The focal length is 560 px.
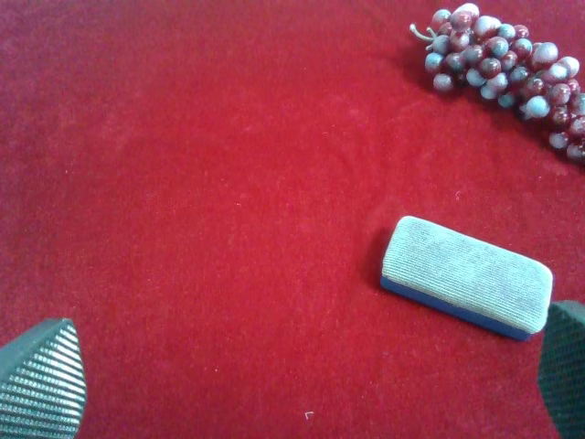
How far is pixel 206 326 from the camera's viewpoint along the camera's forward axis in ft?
1.270

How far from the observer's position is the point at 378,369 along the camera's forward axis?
37.6 centimetres

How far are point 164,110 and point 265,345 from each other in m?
0.238

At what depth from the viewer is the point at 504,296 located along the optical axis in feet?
1.249

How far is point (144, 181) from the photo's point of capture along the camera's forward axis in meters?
0.454

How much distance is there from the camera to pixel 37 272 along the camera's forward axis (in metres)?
0.405

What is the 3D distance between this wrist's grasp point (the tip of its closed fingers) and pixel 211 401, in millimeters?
262

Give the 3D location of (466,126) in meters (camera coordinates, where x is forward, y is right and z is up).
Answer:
(0.504, 0.154, 0.085)

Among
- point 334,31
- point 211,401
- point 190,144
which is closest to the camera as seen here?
point 211,401

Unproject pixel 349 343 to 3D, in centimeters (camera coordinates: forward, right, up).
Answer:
(38.5, 3.7, -8.4)

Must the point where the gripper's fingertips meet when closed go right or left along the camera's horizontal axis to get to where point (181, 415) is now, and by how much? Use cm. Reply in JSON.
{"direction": "left", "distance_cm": 7.6}

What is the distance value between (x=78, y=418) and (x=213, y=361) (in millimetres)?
261

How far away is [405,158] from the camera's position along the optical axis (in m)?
0.480

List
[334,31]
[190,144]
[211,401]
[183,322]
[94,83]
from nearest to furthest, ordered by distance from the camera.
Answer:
1. [211,401]
2. [183,322]
3. [190,144]
4. [94,83]
5. [334,31]

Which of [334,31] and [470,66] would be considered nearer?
[470,66]

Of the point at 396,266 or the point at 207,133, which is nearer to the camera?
the point at 396,266

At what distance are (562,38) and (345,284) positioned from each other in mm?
377

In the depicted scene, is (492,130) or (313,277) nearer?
(313,277)

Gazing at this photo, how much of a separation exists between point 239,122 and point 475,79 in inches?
8.40

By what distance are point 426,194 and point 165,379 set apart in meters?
0.248

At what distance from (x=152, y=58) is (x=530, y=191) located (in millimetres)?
363

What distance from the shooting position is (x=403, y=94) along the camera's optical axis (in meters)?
0.524

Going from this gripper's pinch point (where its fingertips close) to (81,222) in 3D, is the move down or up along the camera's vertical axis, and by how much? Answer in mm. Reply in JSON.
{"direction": "up", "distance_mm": 27}

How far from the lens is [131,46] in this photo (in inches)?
21.39

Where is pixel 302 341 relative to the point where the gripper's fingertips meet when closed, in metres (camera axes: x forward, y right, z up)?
(0.264, 0.001, -0.055)

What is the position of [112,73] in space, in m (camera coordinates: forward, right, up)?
(0.521, -0.170, 0.137)

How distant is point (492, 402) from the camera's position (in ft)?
1.205
